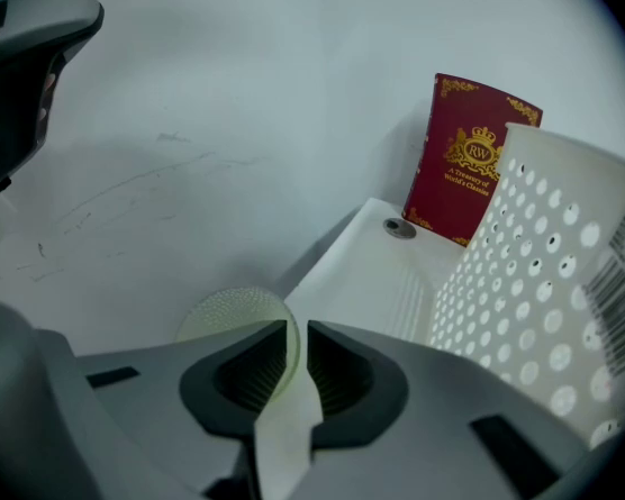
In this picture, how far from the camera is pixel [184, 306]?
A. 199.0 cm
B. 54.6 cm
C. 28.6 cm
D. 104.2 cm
C.
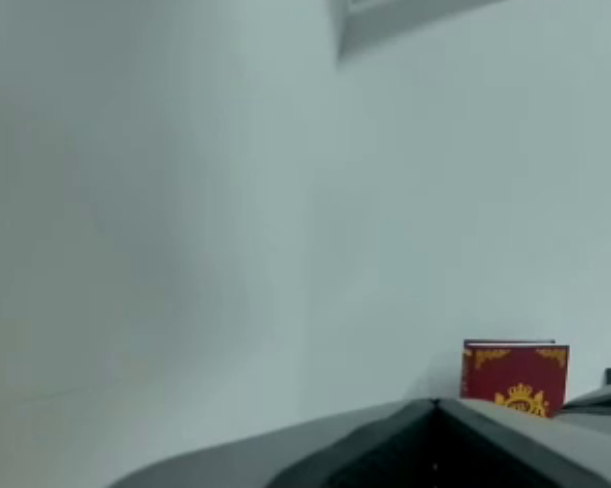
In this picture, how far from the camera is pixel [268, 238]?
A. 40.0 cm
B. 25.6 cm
A.
